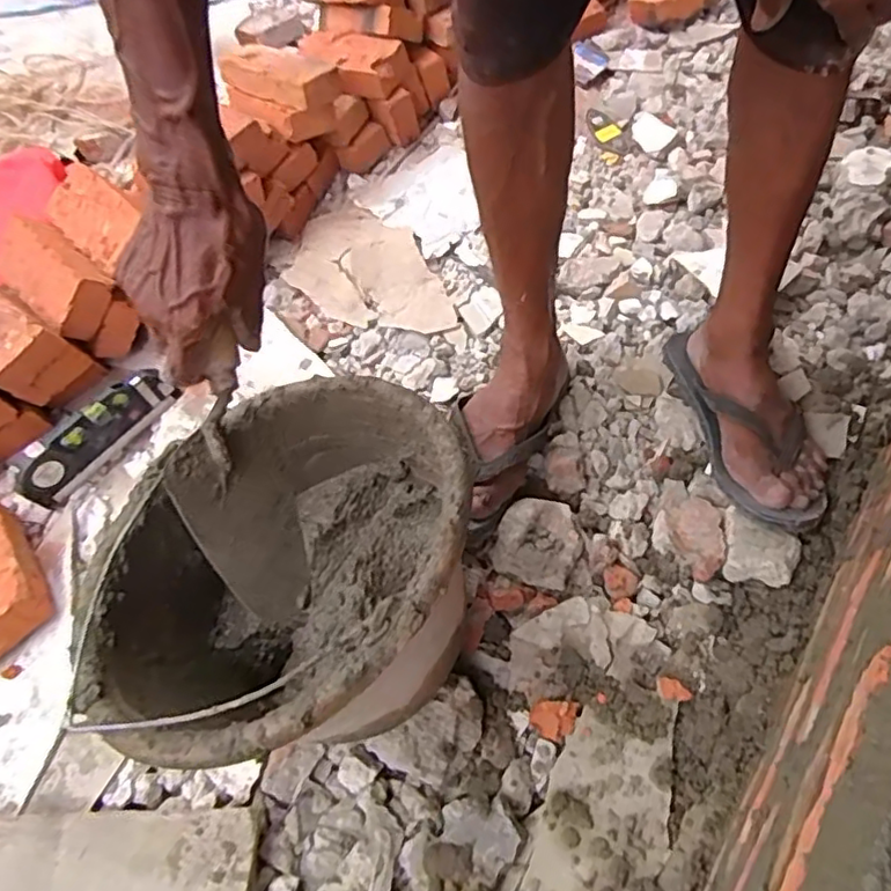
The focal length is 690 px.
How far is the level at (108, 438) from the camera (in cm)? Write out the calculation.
Edge pixels: (21, 497), (159, 374)
Physical size ≈ 20.5 cm
Size in the image = sqrt((159 - 21)^2 + (497 - 374)^2) = 185 px
Depth = focal length * physical size / size in the image = 690 * 20.5 / 185 = 76.5 cm
